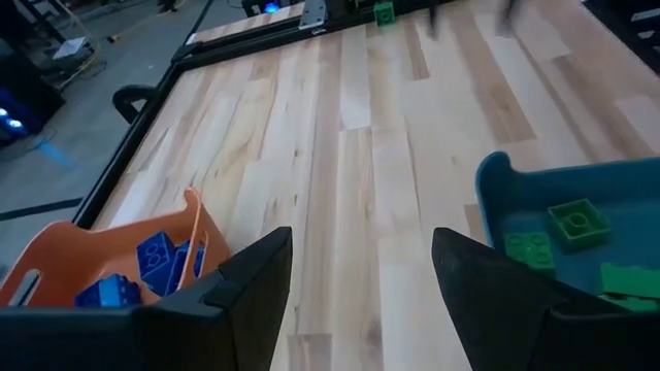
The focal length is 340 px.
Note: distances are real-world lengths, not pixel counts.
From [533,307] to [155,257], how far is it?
36.0 centimetres

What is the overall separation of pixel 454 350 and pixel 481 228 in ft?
0.374

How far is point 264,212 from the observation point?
0.399 meters

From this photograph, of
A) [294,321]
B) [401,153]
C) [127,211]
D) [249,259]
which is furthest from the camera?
[127,211]

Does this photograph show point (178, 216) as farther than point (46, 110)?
No

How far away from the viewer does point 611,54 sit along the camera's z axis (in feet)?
1.347

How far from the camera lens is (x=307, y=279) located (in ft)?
1.073

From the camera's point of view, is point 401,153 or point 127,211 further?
point 127,211

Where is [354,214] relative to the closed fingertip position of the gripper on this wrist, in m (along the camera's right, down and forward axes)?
(0.013, 0.009, 0.252)

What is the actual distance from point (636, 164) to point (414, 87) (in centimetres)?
27.7

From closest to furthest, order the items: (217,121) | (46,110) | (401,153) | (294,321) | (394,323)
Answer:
(394,323), (294,321), (401,153), (217,121), (46,110)

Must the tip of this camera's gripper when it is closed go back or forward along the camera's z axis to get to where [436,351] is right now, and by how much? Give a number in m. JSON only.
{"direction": "forward", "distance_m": 0.148}

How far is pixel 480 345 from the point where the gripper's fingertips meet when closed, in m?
0.044

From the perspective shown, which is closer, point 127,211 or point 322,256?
point 322,256

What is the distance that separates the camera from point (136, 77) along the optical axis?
3.115m

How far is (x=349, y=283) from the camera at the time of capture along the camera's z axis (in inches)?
12.31

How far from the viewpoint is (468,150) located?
37.4 centimetres

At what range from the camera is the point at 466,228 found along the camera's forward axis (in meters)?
0.315

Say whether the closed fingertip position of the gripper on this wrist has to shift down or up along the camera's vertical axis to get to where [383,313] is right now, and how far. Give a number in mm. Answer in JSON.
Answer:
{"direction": "down", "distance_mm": 89}

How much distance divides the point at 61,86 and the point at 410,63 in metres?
4.296

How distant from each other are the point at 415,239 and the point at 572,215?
5.22 inches

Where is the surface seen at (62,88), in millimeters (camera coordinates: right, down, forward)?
(-2839, -1054, 3460)

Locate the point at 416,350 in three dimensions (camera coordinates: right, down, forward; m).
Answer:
(0.065, 0.128, 0.262)

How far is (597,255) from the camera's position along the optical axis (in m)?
0.266

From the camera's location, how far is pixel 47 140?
2.759 m

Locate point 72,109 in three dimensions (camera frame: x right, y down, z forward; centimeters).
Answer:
(-239.0, -72.4, 302.9)

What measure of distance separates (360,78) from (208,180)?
27.6 centimetres
